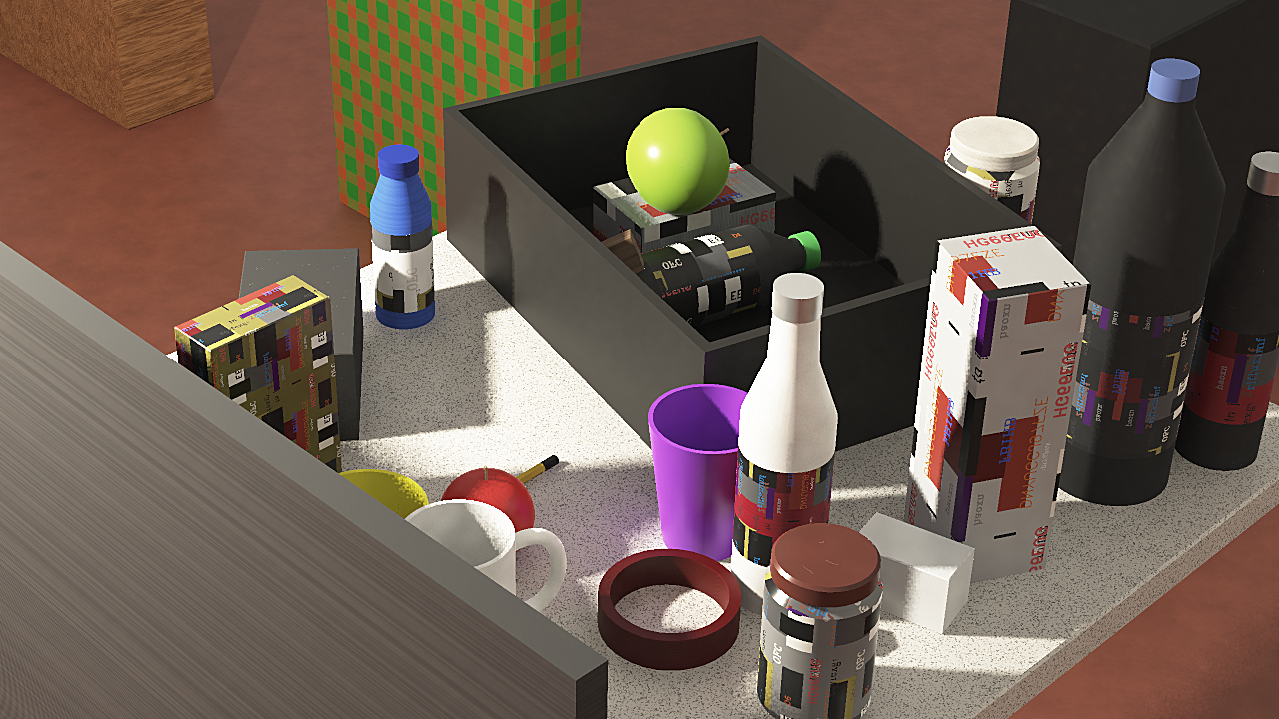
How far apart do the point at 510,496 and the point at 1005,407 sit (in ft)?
1.05

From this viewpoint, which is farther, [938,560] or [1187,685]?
[1187,685]

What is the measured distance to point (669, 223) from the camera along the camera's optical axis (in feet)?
5.48

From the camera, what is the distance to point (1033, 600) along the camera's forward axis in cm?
138.8

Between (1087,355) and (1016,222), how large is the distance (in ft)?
0.56

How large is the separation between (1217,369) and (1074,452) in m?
0.12

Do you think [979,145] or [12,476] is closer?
[12,476]

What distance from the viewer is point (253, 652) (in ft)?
3.85

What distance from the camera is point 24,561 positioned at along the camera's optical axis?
136.7 centimetres

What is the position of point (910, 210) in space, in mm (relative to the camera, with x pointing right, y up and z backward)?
(213, 117, -1676)

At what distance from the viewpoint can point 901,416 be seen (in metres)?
1.54

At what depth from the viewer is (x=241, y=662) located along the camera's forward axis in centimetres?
119.0

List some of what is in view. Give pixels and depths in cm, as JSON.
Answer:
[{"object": "bottle", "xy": [402, 241], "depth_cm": 160.1}]

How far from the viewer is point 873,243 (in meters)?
1.74

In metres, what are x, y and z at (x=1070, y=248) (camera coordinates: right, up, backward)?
(0.596, 0.154, -2.955)

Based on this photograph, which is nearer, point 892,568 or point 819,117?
point 892,568

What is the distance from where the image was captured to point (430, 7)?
3.31 meters

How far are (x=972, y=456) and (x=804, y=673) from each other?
0.19m
